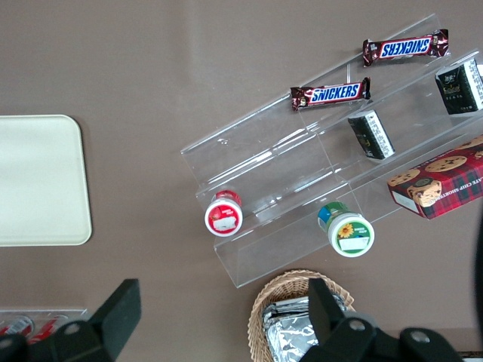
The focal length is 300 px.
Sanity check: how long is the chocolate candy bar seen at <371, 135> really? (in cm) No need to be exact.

8 cm

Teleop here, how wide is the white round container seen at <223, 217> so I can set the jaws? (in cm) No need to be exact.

5 cm

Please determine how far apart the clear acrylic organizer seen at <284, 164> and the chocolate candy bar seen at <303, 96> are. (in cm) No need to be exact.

13 cm

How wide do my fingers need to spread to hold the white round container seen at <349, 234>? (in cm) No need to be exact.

5 cm

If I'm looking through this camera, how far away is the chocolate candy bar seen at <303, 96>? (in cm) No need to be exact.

51 cm

